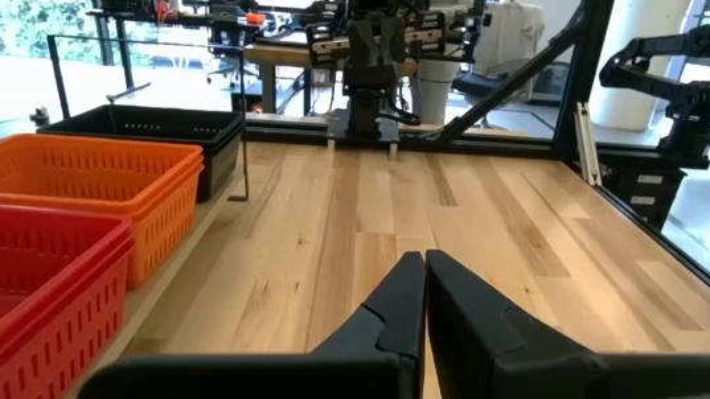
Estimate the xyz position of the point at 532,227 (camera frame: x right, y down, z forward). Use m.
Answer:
(0.220, 0.035, 0.516)

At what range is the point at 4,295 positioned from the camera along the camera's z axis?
284 mm

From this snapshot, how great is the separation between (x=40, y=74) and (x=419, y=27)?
5076mm

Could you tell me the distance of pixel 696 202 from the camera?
249.4 centimetres

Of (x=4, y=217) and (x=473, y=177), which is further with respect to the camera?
(x=473, y=177)

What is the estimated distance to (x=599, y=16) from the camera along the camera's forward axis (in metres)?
0.658

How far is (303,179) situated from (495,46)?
3100mm

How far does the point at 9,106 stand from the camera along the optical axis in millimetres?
3691

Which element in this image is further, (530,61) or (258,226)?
(530,61)

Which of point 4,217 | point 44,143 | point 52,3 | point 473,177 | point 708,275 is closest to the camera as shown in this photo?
point 4,217

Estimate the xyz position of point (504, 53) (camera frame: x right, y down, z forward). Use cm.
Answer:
(117.9, -115.3, 328.5)

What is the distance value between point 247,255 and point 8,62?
5.504m

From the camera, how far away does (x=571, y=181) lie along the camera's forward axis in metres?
0.663

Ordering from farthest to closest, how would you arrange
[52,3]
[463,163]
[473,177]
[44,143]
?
1. [52,3]
2. [463,163]
3. [473,177]
4. [44,143]

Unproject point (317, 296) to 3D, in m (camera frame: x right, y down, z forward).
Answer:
(-0.032, 0.086, 0.382)

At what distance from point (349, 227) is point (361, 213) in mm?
39

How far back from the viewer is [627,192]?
77.2 centimetres

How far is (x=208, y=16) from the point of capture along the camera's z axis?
4128 mm

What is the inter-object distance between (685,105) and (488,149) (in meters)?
0.379

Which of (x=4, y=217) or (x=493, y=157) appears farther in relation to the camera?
(x=493, y=157)

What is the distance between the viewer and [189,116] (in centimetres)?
49.1

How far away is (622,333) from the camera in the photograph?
1.144ft

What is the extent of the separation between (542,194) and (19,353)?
0.596m
